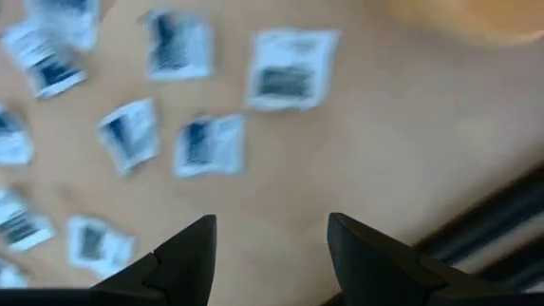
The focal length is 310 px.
Compared with panning left, does panning the camera right carry more or less chance of the yellow bin at pixel [509, 25] blocking the middle of the view? -> More.
If the goal is to get the yellow bin at pixel [509, 25] nearer the photo's vertical midline, should I tap its right or left side? -> Right.
